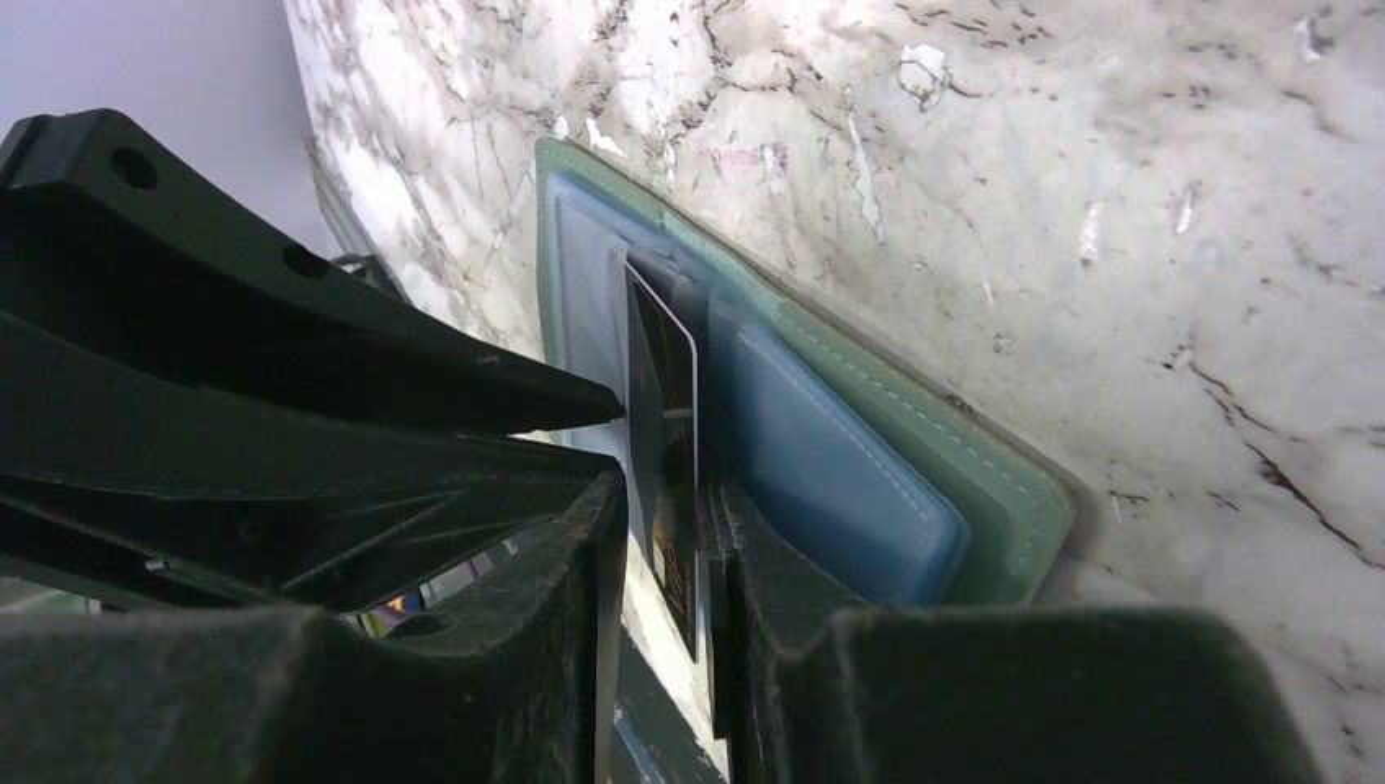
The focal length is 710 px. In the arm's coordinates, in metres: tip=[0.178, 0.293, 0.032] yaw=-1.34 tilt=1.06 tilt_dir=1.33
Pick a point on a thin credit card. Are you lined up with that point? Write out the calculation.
Thin credit card: pixel (660, 342)
Where the gripper would land if lowered vertically: (685, 476)
Gap right in the picture ≈ -0.012 m
Gap up in the picture ≈ 0.027 m
Picture right, in the arm's axes = (cos(yaw), sin(yaw)) = (cos(-1.34), sin(-1.34)) = (0.229, -0.973)
Picture up, in the arm's axes = (-sin(yaw), cos(yaw)) = (0.973, 0.229)
Move = gap right × picture right + gap up × picture up = -0.012 × (0.229, -0.973) + 0.027 × (0.973, 0.229) = (0.024, 0.018) m
Target = tip + move = (0.178, 0.293) + (0.024, 0.018) = (0.202, 0.311) m
Length of the move = √(0.024² + 0.018²) = 0.030 m
Lined up (within 0.02 m)? 0.030 ≥ 0.02, so no
